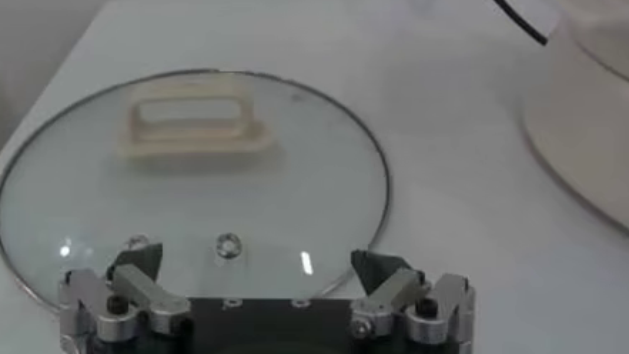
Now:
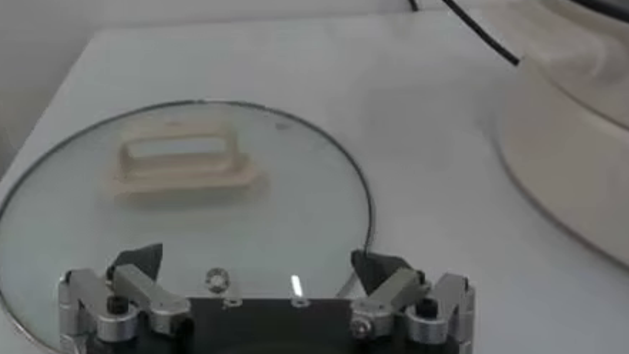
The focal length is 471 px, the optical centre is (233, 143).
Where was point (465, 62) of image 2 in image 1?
[488, 41]
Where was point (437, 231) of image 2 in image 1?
[457, 207]
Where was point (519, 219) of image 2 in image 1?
[544, 197]
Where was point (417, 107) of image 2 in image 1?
[437, 84]
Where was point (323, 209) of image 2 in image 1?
[338, 180]
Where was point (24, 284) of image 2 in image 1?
[29, 244]
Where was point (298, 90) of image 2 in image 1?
[315, 63]
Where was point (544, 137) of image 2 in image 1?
[575, 113]
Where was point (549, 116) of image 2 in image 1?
[583, 90]
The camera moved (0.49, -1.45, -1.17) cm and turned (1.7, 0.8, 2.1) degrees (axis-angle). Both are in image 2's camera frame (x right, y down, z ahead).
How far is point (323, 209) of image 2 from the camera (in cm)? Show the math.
Match in image 1: (338, 180)
Lens distortion: small
Without the rotation = (338, 180) rotated by (-1.7, -0.8, -2.1) degrees = (333, 190)
Parallax in y = 190 - 209 = -19 px
Pixels from centre = 190 - 143 = 47 px
Depth = (focal length * move down - pixels from centre * move ahead) / parallax = (471 * (-1.45) - 47 * (-1.17)) / (-19) = (-682.95 - (-54.99)) / (-19) = -627.96 / (-19) = 33.1 cm
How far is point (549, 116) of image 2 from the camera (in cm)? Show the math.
Match in image 1: (583, 90)
Lens distortion: small
Without the rotation = (583, 90) rotated by (-1.7, -0.8, -2.1) degrees = (570, 92)
Parallax in y = 92 - 116 = -24 px
Pixels from centre = 92 - 143 = -51 px
Depth = (focal length * move down - pixels from centre * move ahead) / parallax = (471 * (-1.45) - (-51) * (-1.17)) / (-24) = (-682.95 - 59.67) / (-24) = -742.62 / (-24) = 30.9 cm
